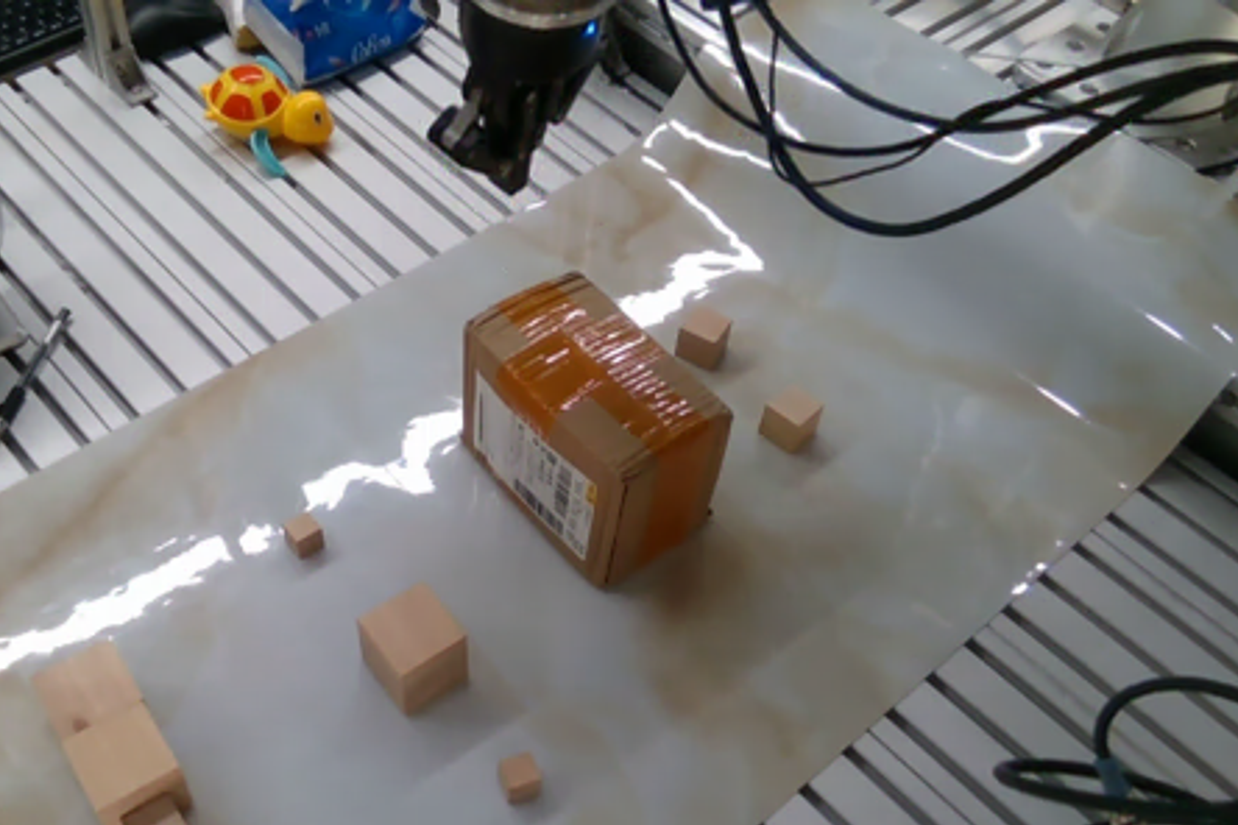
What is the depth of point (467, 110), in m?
0.679
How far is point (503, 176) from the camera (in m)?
0.764
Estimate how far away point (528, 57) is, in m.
0.639
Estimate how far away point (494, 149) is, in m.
0.728
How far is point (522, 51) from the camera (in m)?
0.636
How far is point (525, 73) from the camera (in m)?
0.650
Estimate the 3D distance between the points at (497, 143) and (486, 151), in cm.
2.8
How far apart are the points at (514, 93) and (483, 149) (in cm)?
3.5
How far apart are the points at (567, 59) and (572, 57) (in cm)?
0.4
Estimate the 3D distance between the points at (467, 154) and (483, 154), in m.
0.019
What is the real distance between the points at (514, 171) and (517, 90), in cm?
8.0
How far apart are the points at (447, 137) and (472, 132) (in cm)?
1.7
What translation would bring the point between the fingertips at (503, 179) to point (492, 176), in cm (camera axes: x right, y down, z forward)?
-0.7, 0.2, -1.5
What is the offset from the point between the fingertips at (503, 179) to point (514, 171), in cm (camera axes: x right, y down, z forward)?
0.7, 0.2, -2.7
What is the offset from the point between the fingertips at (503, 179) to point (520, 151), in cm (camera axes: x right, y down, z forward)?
1.0, -0.5, -4.5
